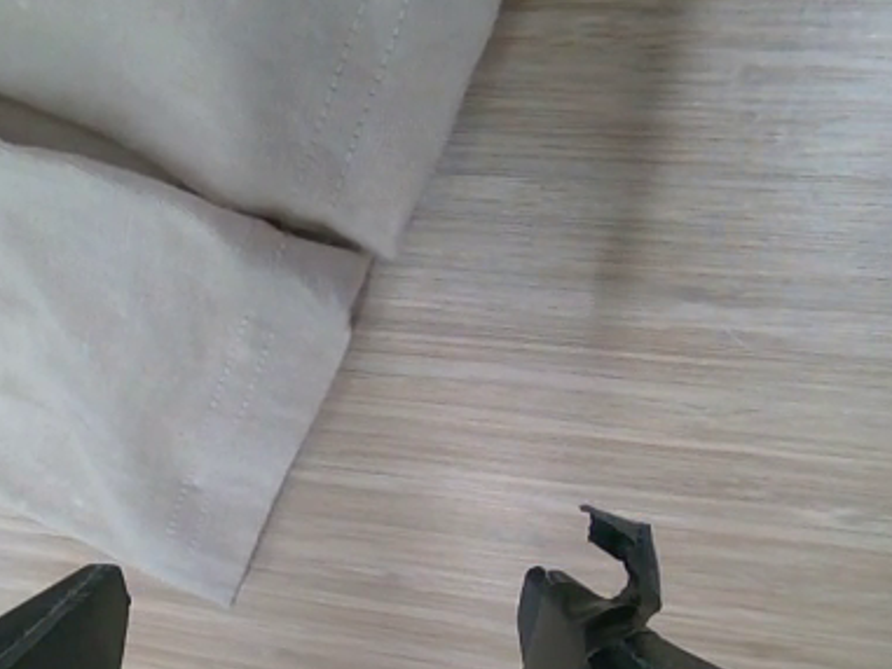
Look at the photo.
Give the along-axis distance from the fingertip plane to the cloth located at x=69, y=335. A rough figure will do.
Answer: About 8 cm.
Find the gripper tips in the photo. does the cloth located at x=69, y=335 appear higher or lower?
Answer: Higher.
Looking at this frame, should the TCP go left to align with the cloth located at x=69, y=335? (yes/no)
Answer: Yes.
